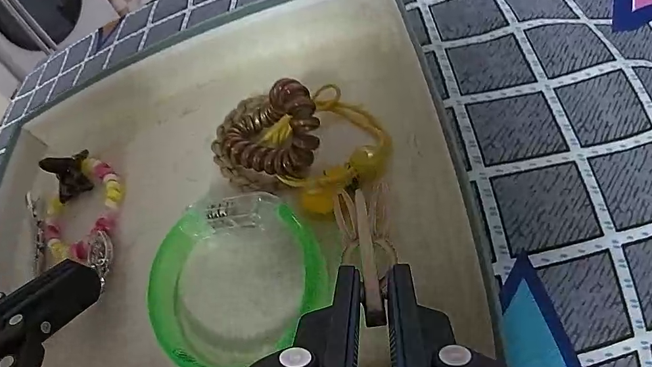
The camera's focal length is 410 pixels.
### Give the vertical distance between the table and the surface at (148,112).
The surface at (148,112) is 0.0 centimetres above the table.

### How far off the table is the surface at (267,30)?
Relative to the table, the height of the surface at (267,30) is 1.9 centimetres.

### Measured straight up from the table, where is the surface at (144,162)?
Measured up from the table, the surface at (144,162) is at 0.0 centimetres.

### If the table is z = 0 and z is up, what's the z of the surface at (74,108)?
Relative to the table, the height of the surface at (74,108) is 2.2 centimetres.

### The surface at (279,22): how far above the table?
Relative to the table, the height of the surface at (279,22) is 2.1 centimetres.

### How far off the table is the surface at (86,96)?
Measured up from the table, the surface at (86,96) is at 2.5 centimetres.

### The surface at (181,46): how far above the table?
The surface at (181,46) is 2.7 centimetres above the table.

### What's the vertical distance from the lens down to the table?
The lens's height over the table is 14.0 centimetres.

